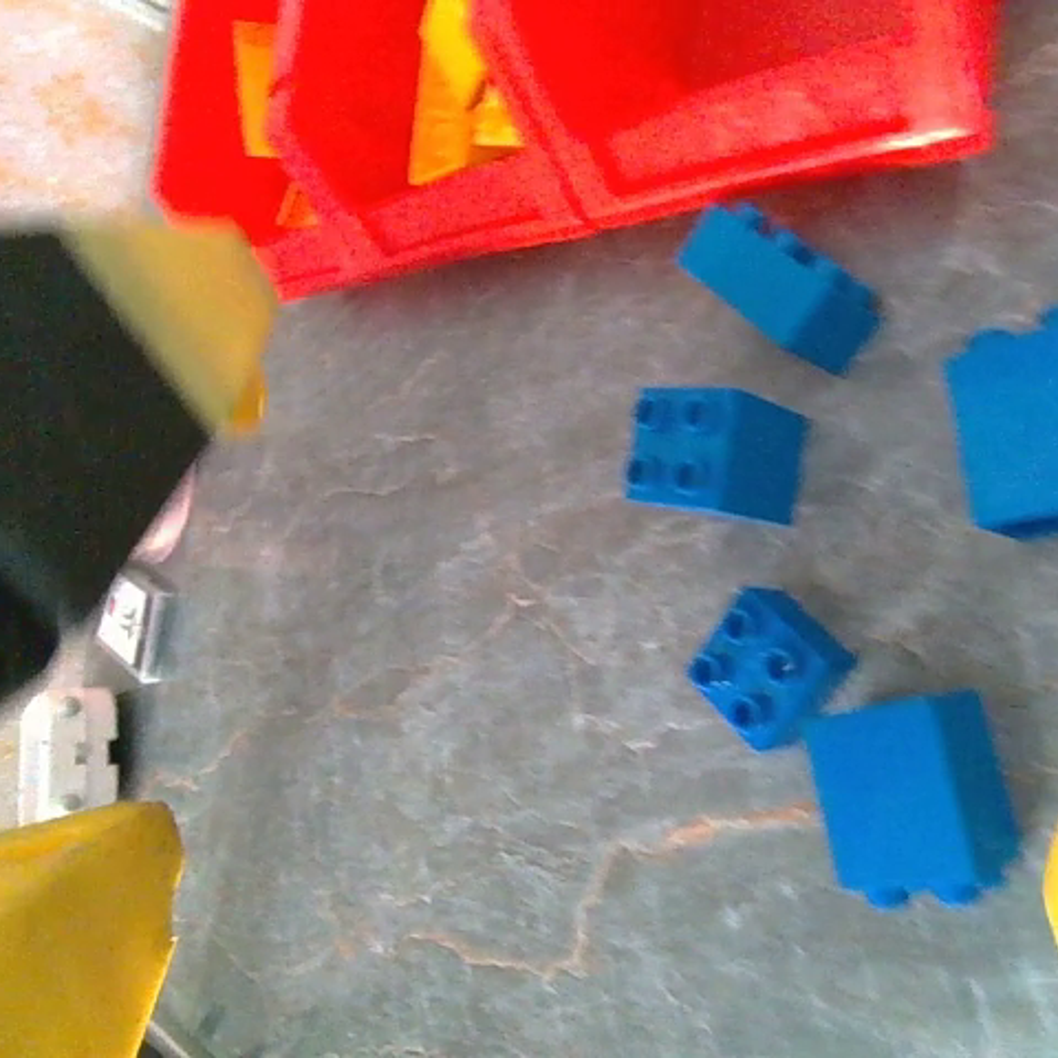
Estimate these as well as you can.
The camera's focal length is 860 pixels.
In terms of distance to the camera, between the blue block seen at <1056, 457> and the tall blue brick seen at <715, 450> the larger belongs to the tall blue brick.
The estimated width of the tall blue brick seen at <715, 450> is 3 centimetres.
The maximum extent of the tall blue brick seen at <715, 450> is roughly 5 centimetres.
